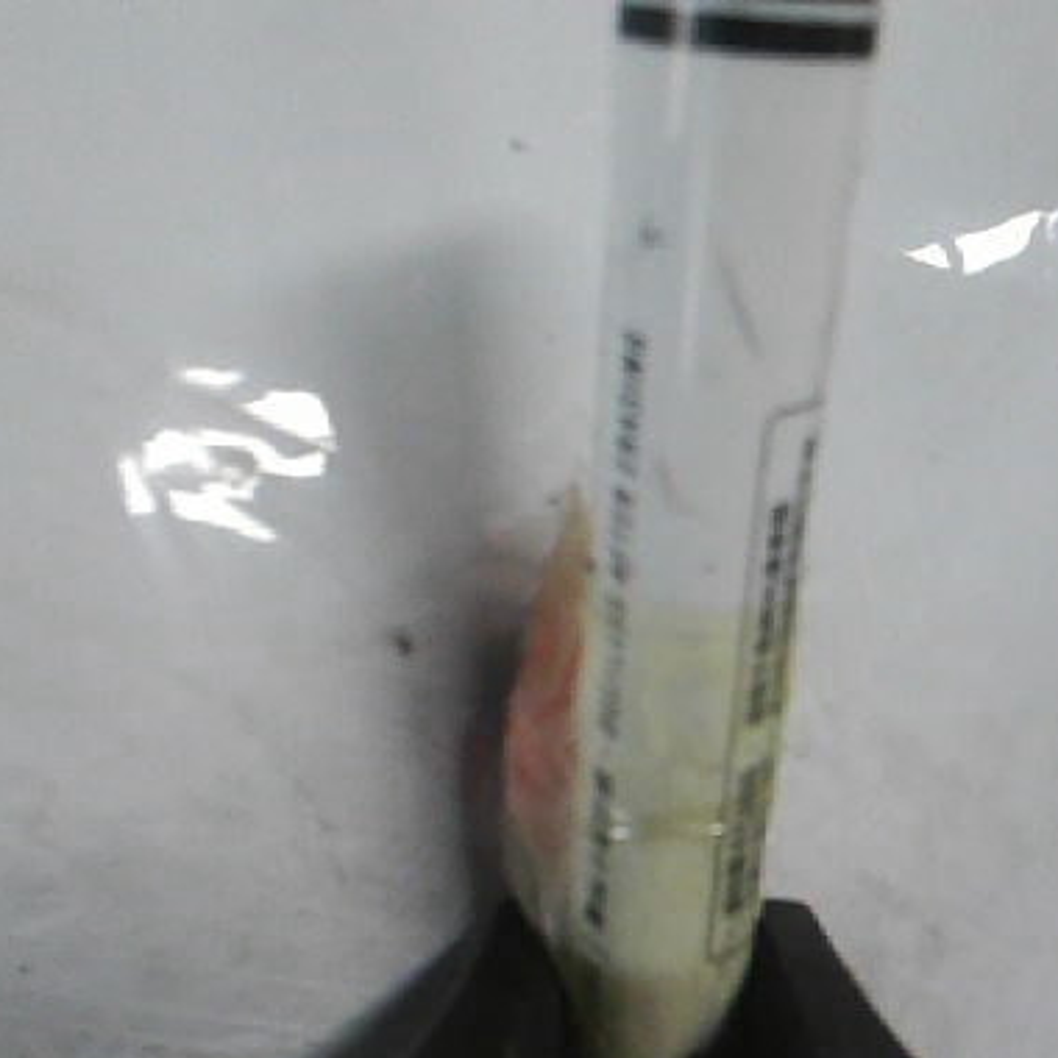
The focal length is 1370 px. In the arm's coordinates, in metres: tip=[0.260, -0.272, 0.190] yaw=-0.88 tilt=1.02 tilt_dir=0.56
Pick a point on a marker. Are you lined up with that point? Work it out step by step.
Marker: pixel (694, 558)
Going straight down, the gripper lands at: (651, 1002)
Error right in the image ~ -0.009 m (measured parallel to the ground, though from here the point appears right of the landing spot)
Error up in the image ~ 0.013 m
Image right, in the arm's axes = (cos(yaw), sin(yaw)) = (cos(-0.88), sin(-0.88)) = (0.637, -0.771)
Image up, in the arm's axes = (-sin(yaw), cos(yaw)) = (0.771, 0.637)
Move = error right * image right + error up * image up = -0.009 * (0.637, -0.771) + 0.013 * (0.771, 0.637) = (0.004, 0.015) m
Goal = tip + move = (0.260, -0.272) + (0.004, 0.015) = (0.264, -0.257) m
Distance to move = sqrt(0.004**2 + 0.015**2) = 0.016 m
Lined up (within 0.02 m)? 0.016 < 0.02, so yes
